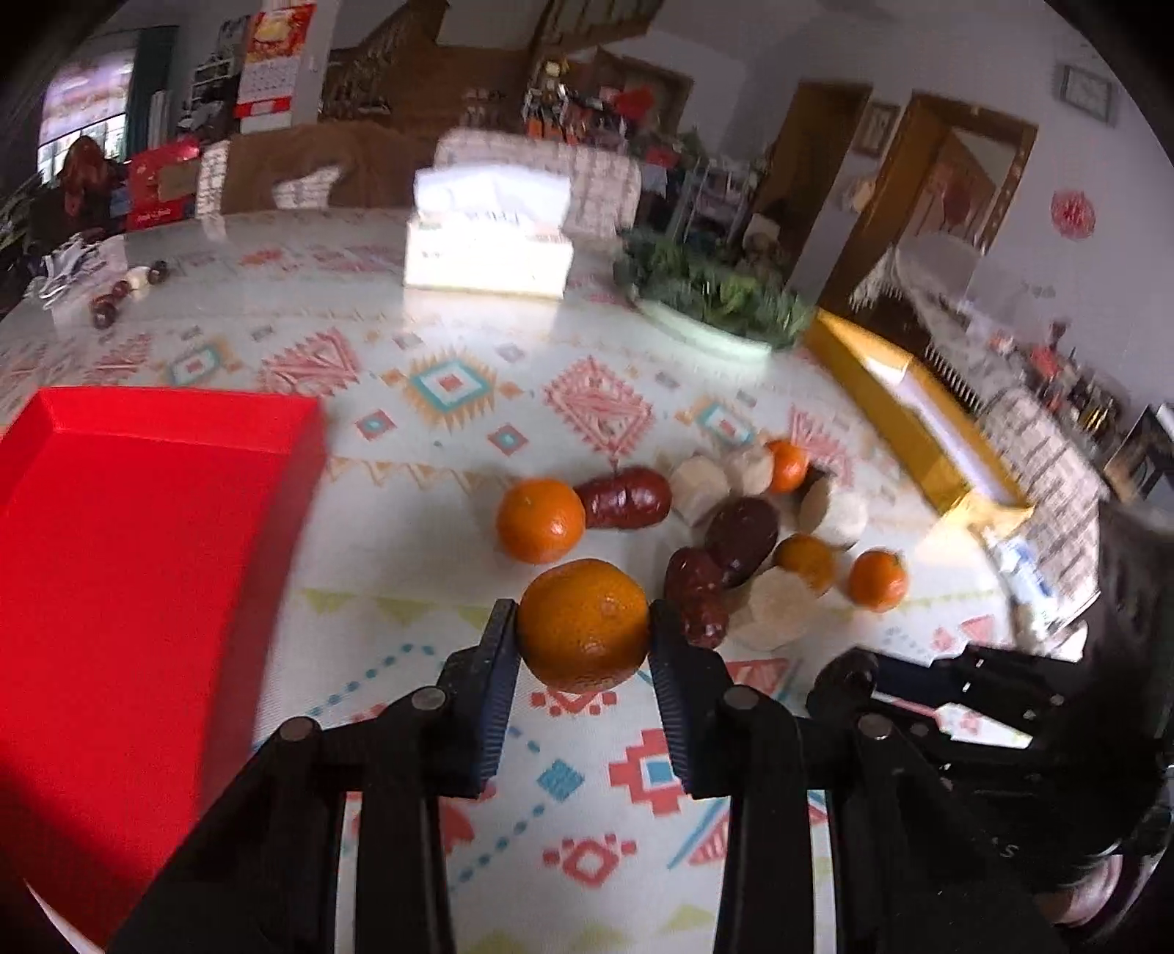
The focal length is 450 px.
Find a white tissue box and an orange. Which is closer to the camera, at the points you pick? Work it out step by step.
White tissue box: at (458, 253), depth ≈ 31.1 cm
Orange: at (580, 614), depth ≈ 11.1 cm
Depths: 11.1 < 31.1
Answer: orange
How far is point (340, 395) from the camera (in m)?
0.219
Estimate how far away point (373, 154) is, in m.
0.571
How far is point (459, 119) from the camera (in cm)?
232.2
